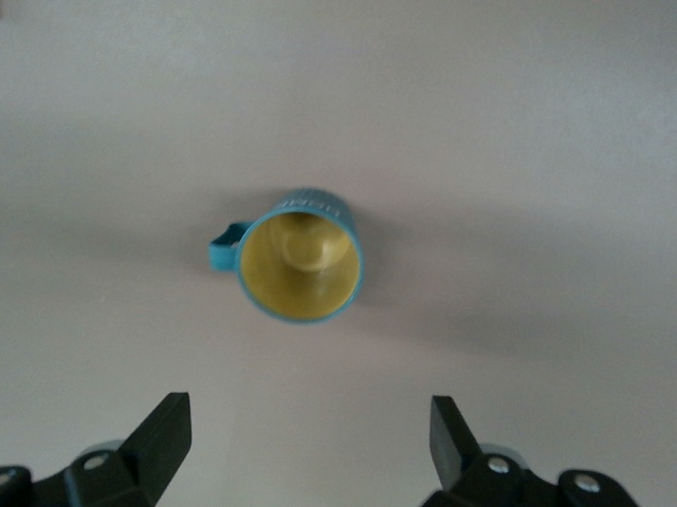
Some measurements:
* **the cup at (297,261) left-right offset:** Left by 2.6 cm
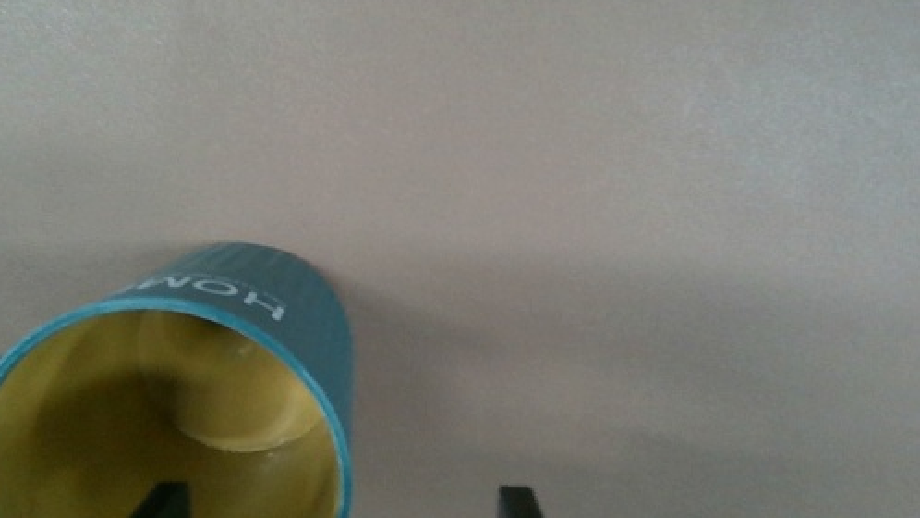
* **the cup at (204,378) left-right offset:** Left by 5.4 cm
